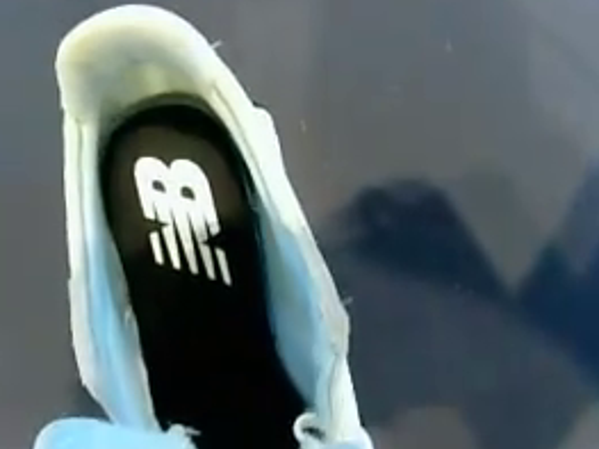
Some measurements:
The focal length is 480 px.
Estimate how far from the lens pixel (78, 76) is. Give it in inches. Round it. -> 5 in.
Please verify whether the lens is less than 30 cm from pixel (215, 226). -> Yes.
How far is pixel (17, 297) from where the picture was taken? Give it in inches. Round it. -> 9 in.
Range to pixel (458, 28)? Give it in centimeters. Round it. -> 27 cm.
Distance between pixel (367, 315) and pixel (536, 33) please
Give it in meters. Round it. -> 0.23 m.
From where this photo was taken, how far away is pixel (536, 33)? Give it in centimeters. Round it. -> 28 cm.
